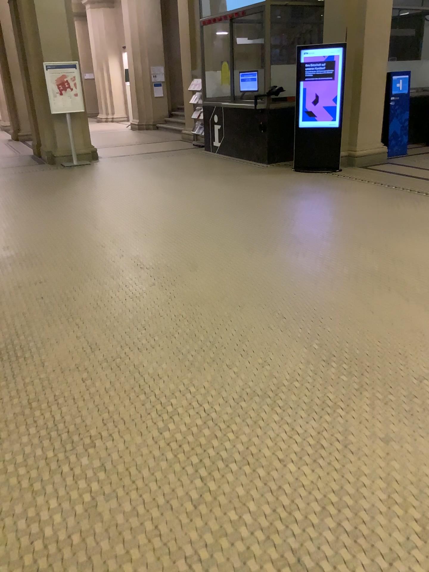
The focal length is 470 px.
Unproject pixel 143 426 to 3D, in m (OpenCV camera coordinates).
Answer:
(-0.32, 0.66, 2.14)

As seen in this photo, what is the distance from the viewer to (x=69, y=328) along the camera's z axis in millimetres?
3045

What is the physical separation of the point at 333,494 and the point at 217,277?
215 centimetres

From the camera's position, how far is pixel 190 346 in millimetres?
2783

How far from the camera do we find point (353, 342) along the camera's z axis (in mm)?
2732

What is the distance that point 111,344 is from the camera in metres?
2.84

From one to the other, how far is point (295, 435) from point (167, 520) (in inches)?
25.8

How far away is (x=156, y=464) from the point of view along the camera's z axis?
1.92 m

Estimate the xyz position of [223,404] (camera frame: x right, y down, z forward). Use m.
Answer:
(0.05, 0.60, 2.26)

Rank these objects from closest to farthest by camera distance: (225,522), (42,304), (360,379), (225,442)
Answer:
(225,522)
(225,442)
(360,379)
(42,304)

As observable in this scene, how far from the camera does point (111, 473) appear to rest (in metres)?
1.89

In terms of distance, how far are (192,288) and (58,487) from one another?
6.22 ft

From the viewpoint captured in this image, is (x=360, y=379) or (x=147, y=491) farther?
(x=360, y=379)

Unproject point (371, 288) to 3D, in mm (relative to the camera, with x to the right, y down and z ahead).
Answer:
(1127, 61, 3395)

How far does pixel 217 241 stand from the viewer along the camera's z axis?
4.49 metres

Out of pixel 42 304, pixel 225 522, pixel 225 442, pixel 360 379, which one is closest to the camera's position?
pixel 225 522

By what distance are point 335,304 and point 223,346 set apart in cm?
90

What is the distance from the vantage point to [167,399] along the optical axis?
232 centimetres

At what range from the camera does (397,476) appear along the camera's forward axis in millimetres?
1815

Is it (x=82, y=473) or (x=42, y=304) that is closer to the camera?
(x=82, y=473)

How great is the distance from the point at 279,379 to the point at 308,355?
0.29 m

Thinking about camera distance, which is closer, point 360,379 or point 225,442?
point 225,442

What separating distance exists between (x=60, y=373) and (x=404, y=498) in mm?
1771
